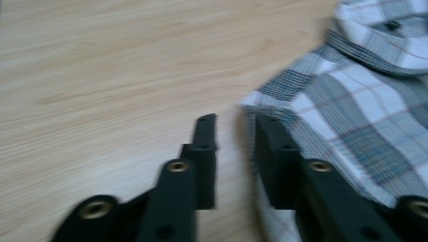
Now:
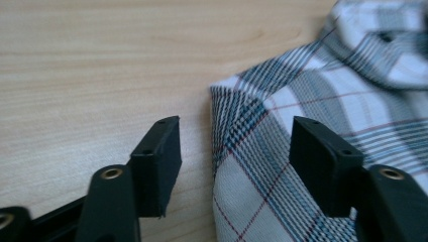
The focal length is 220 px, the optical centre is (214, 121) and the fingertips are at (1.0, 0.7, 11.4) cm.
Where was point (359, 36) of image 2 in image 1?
[364, 30]
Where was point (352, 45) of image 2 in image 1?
[358, 41]
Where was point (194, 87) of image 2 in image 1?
[220, 99]
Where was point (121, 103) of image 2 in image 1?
[164, 120]
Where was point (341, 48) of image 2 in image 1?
[347, 46]
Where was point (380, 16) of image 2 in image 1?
[383, 6]
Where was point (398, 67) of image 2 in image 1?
[405, 54]
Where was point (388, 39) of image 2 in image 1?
[392, 28]
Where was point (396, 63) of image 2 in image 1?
[403, 50]
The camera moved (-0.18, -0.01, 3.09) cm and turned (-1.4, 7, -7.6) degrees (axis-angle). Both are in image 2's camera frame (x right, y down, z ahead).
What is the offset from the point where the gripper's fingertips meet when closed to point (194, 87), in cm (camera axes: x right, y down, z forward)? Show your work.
In image 1: (220, 99)
Lens distortion: small
Corrected for the turn = (220, 99) rotated by (1.4, -7, 7.6) degrees = (196, 93)
Disparity in y = 93 - 87 = 6 px, too small to triangulate
Depth by eye ≈ 15.1 cm
Right of the camera = (x - centre x) * depth / focal length = (194 - 214) * 15.1 / 220 = -1.4 cm
Down from the camera = (y - centre y) * depth / focal length = (87 - 121) * 15.1 / 220 = -2.3 cm
Offset = (right, down, depth) - fingertips = (-1.4, -2.3, 15.1) - (1.0, 0.7, 11.4) = (-2.4, -3.0, 3.7) cm
Between the fingers? no
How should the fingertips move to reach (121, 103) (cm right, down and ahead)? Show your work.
In image 1: (164, 120)
Lens distortion: small
Corrected for the turn = (164, 120) rotated by (1.4, -7, 7.6) degrees = (136, 106)
Disparity in x = 136 - 121 = 15 px
Pixels from centre = 136 - 214 = -78 px
Depth = (focal length * move right - pixels from centre * move ahead) / disparity = (220 * (-0.18) - (-78) * 3.09) / 15 = (-39.6 - (-241.02)) / 15 = 201.42 / 15 = 13.4 cm
Right of the camera = (x - centre x) * depth / focal length = (121 - 214) * 13.4 / 220 = -5.7 cm
Down from the camera = (y - centre y) * depth / focal length = (103 - 121) * 13.4 / 220 = -1.1 cm
Offset = (right, down, depth) - fingertips = (-5.7, -1.1, 13.4) - (1.0, 0.7, 11.4) = (-6.7, -1.8, 2.0) cm
Between the fingers? no
